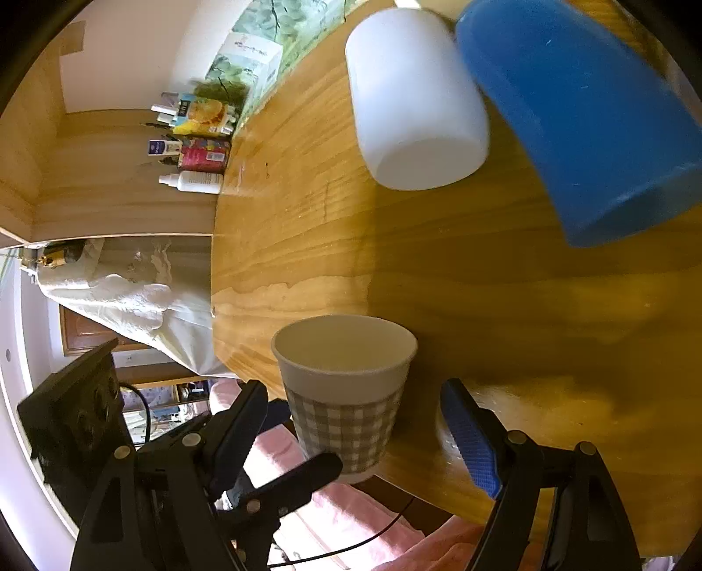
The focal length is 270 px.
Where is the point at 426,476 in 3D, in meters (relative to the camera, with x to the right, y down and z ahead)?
(0.045, 0.106, 0.144)

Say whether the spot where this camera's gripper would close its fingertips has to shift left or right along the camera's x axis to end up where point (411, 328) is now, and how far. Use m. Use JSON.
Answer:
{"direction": "right", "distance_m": 0.030}

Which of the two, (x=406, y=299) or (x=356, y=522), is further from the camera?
(x=356, y=522)

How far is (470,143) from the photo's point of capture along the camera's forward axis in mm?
80

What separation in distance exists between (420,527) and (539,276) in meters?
0.811

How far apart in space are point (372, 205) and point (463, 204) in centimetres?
6.4

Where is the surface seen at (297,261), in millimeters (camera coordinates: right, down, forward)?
(-52, -44, 236)

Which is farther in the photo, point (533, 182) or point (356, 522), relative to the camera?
point (356, 522)

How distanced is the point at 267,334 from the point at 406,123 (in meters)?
0.263

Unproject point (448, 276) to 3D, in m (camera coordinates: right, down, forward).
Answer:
(0.047, -0.017, 0.131)

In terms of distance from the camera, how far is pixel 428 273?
0.457 feet

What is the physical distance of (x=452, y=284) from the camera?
0.425ft

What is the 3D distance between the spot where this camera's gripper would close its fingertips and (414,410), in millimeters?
46

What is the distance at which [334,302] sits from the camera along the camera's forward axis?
0.200 metres

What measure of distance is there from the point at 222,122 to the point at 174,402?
2.858m

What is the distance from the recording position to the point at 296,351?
126mm

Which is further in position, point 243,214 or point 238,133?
point 238,133

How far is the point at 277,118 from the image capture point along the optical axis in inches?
10.56

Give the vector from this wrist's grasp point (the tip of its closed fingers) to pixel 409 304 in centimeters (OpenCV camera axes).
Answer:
(2.9, -4.0, 2.1)

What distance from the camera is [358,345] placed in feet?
0.446

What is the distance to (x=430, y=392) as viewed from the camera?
0.143m

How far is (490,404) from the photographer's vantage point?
116mm

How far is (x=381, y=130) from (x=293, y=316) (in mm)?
187

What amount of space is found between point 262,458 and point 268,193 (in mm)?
1090

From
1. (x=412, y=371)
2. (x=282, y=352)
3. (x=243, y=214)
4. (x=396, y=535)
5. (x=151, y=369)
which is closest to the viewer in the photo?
(x=282, y=352)

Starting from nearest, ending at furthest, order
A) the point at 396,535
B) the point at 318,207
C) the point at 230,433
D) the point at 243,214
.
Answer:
1. the point at 230,433
2. the point at 318,207
3. the point at 243,214
4. the point at 396,535

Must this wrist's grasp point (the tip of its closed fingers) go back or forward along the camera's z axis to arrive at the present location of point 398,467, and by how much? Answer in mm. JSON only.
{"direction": "forward", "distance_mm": 32}
